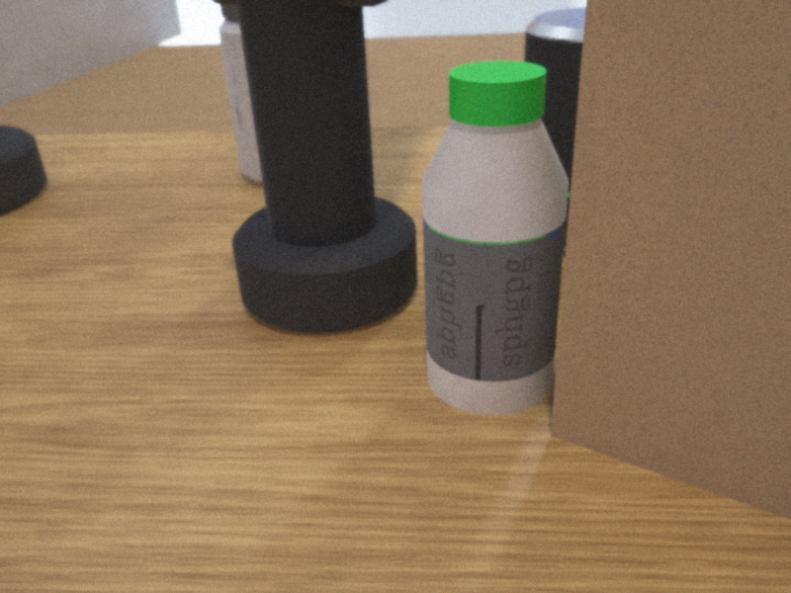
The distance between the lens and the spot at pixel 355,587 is 0.20 m.
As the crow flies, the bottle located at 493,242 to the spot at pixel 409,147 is 0.32 m.
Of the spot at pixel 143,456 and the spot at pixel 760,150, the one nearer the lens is the spot at pixel 760,150.
